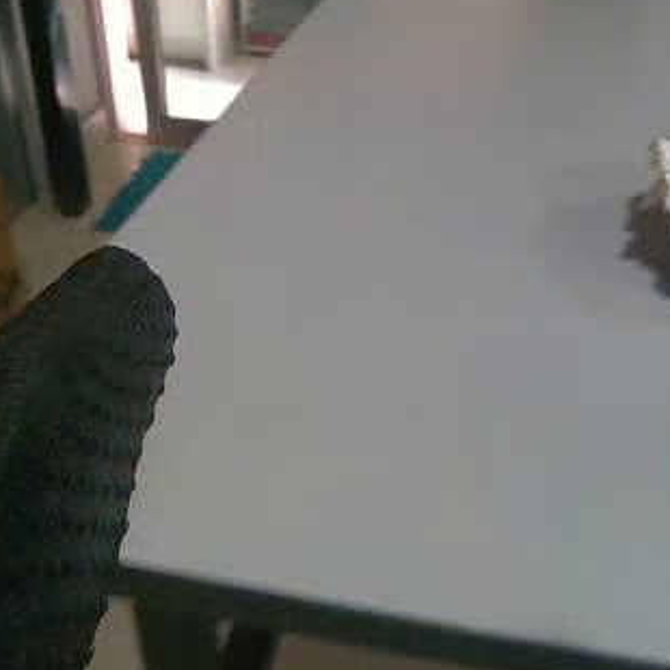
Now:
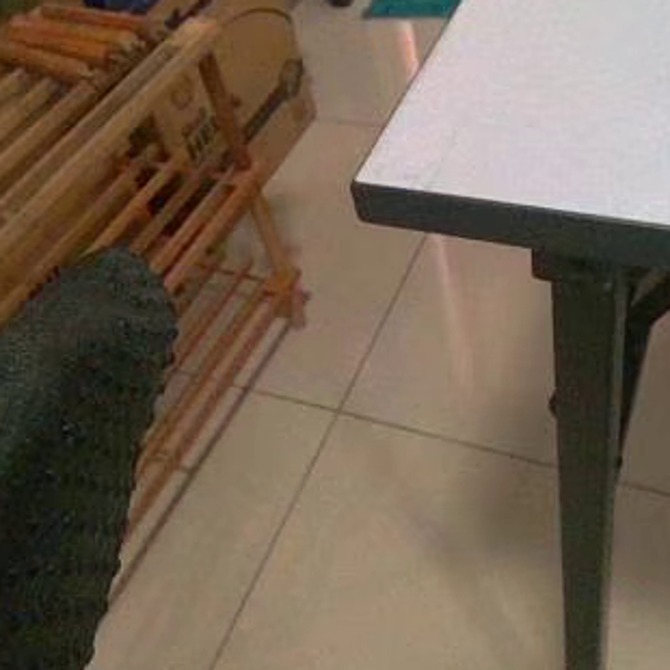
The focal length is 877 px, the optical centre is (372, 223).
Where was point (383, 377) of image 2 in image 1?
hidden
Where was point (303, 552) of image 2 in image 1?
out of view
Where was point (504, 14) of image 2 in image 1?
hidden
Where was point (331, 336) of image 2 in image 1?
hidden
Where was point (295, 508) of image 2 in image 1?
out of view
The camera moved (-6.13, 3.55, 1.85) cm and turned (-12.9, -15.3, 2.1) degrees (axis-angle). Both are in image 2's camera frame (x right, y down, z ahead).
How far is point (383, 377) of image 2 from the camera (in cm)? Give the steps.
Match in image 1: hidden, so can't triangulate
Estimated depth ~ 109.5 cm
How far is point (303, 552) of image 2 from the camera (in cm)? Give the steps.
Match in image 1: out of view, so can't triangulate
Estimated depth ~ 93.8 cm
